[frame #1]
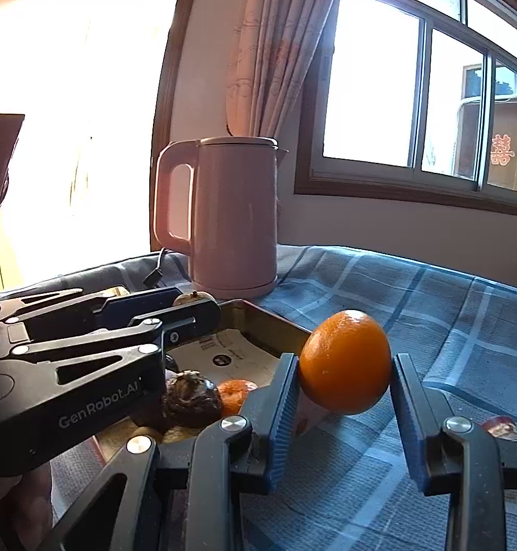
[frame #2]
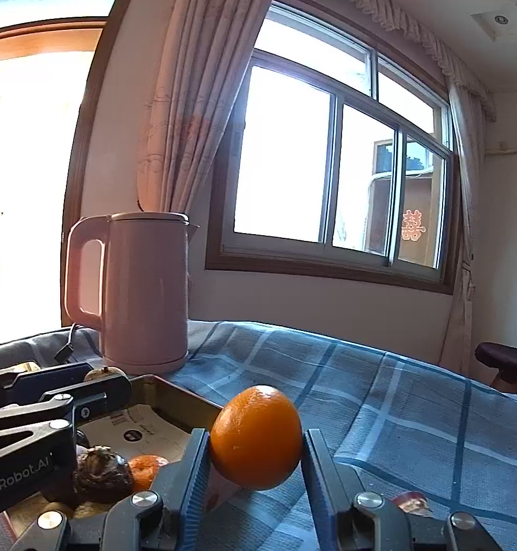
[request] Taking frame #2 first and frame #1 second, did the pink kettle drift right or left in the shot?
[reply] Right
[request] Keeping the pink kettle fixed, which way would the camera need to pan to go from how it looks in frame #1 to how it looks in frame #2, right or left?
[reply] Right
